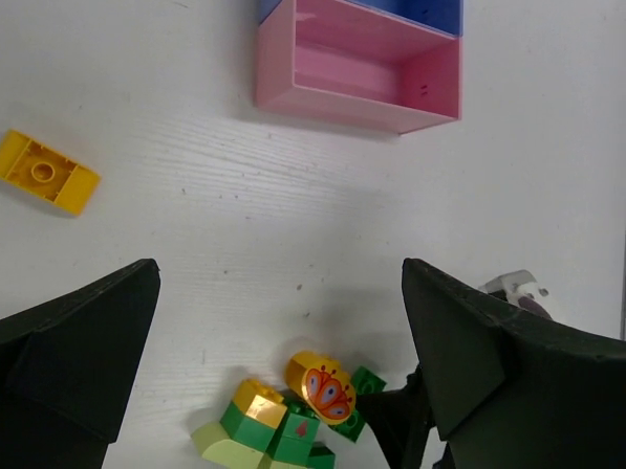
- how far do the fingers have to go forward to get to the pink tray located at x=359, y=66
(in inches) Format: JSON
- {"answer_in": 11}
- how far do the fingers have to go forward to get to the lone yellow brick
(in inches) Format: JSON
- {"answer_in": 4}
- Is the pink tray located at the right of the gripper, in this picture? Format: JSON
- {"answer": true}
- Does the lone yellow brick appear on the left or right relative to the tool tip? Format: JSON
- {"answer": "left"}
